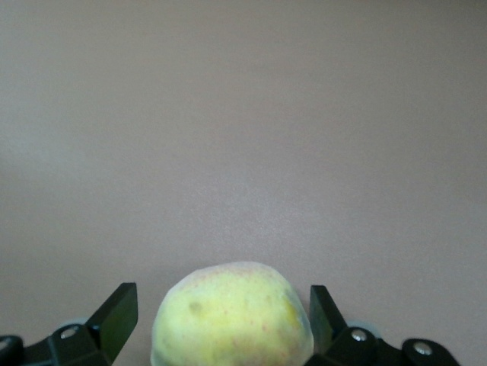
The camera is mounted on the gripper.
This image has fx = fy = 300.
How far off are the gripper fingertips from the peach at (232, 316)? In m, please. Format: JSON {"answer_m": 0.024}
